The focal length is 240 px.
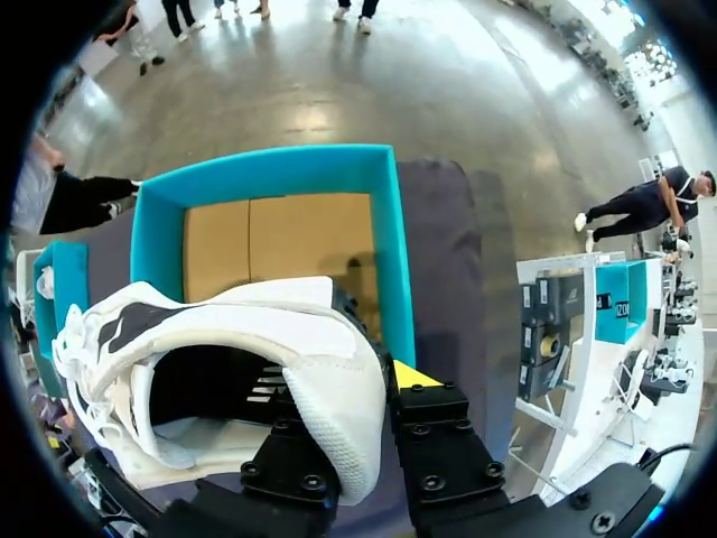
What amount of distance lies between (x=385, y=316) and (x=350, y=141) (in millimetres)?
1242

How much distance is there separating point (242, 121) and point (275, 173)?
140.3 cm

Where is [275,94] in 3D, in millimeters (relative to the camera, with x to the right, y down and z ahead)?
(-681, -1243, 1161)

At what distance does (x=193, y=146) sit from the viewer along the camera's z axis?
1.045 metres

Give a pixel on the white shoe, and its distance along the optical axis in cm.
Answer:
(258, 336), 7.2 cm

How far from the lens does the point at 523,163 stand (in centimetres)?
147.1

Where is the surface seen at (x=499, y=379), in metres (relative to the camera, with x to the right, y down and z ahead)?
(0.278, 0.231, 0.436)

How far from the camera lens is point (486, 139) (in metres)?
1.414

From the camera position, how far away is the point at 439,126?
135.0 cm

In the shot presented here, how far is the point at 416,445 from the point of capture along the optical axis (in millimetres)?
61

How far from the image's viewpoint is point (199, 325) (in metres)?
0.070

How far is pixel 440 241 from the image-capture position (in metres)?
0.414

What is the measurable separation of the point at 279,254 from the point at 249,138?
4.189ft

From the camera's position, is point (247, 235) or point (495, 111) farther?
point (495, 111)

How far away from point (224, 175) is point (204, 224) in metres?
0.135

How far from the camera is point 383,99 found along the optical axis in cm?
129.4

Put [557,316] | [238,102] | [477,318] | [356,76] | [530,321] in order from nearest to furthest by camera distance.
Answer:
1. [477,318]
2. [557,316]
3. [530,321]
4. [238,102]
5. [356,76]

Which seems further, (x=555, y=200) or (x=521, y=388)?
(x=555, y=200)
